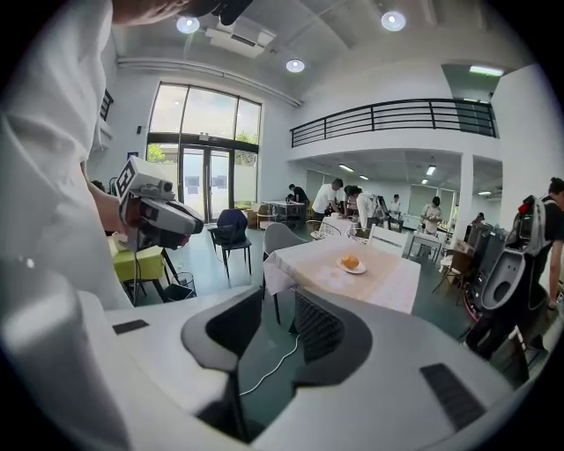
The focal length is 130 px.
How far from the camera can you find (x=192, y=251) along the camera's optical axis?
2.209 metres

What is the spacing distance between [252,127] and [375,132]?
12.771 feet

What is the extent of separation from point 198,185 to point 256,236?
2371 millimetres

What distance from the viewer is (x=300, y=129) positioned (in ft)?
14.563

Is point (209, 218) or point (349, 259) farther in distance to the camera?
point (209, 218)

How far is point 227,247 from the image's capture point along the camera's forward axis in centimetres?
153.8

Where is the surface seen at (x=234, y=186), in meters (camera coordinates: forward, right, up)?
(4.239, -1.570, 1.214)

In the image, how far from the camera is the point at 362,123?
9.122ft

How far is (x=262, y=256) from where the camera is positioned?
2.285m

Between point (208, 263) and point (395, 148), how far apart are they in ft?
14.572

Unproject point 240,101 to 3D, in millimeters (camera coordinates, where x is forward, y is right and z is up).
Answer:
(3534, -1433, 4175)

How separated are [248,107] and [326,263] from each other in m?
5.494

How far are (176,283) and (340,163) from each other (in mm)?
6153

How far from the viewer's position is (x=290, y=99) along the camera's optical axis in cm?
392.1

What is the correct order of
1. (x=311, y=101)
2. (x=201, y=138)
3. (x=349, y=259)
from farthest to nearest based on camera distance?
(x=311, y=101)
(x=201, y=138)
(x=349, y=259)

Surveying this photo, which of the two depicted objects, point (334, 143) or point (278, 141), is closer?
point (334, 143)

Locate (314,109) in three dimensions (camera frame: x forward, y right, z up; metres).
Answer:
(3.838, 1.163, 4.039)

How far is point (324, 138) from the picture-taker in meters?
3.710

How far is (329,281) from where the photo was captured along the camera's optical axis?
530 millimetres

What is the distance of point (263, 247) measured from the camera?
1120 millimetres

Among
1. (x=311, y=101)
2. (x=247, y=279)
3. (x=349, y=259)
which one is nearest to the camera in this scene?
(x=349, y=259)

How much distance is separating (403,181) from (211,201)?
27.488ft

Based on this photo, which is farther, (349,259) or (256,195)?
(256,195)
